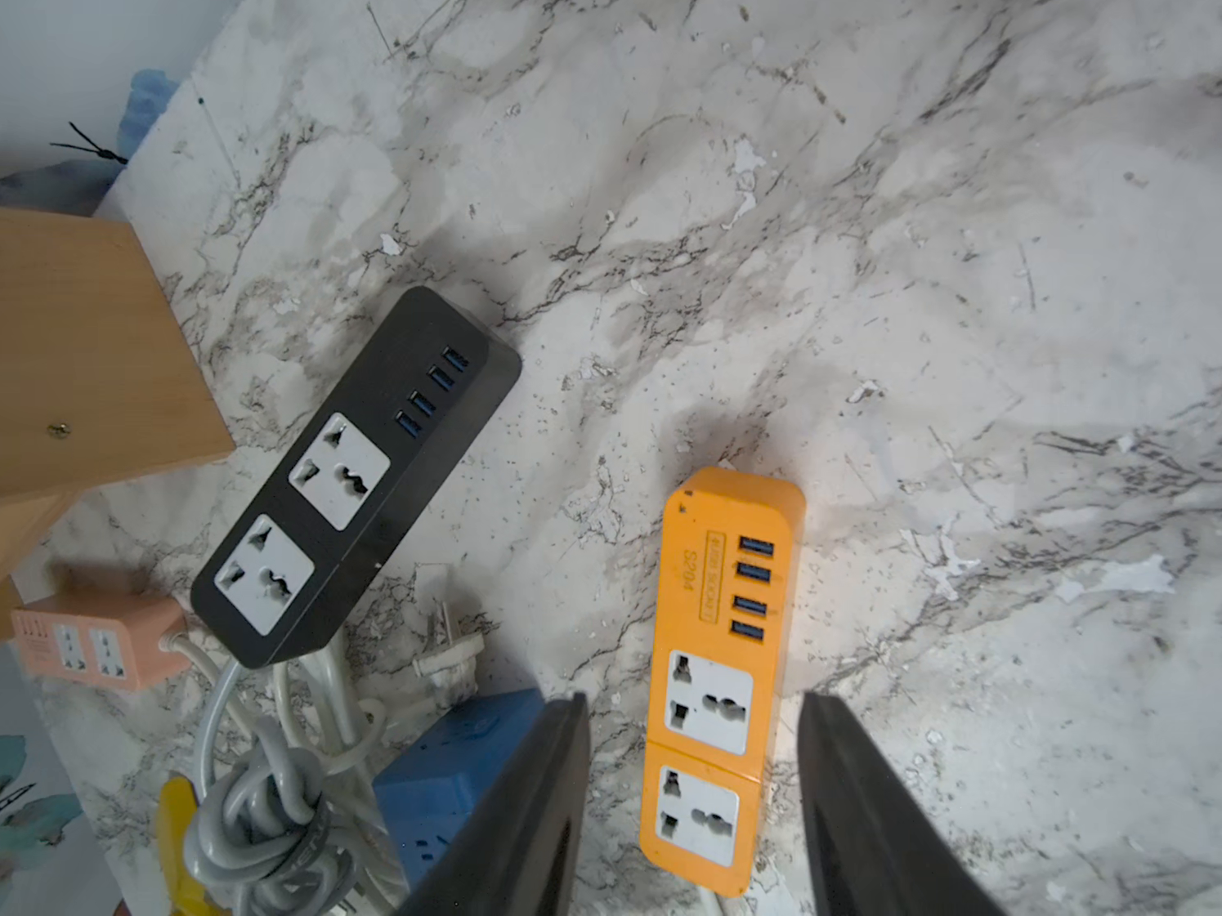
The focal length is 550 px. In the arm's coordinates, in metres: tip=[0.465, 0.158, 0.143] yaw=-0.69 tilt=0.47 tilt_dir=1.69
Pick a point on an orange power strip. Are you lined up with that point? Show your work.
Orange power strip: pixel (731, 516)
Going straight down, the gripper lands at: (785, 534)
Gap right in the image ≈ -0.020 m
Gap up in the image ≈ 0.004 m
Image right, in the arm's axes = (cos(yaw), sin(yaw)) = (cos(-0.69), sin(-0.69)) = (0.771, -0.637)
Image up, in the arm's axes = (-sin(yaw), cos(yaw)) = (0.637, 0.771)
Move = gap right × image right + gap up × image up = -0.020 × (0.771, -0.637) + 0.004 × (0.637, 0.771) = (-0.013, 0.016) m
Target = tip + move = (0.465, 0.158) + (-0.013, 0.016) = (0.452, 0.174) m
Distance to move = √((-0.013)² + 0.016²) = 0.021 m
Lined up (within 0.02 m)? 0.021 ≥ 0.02, so no
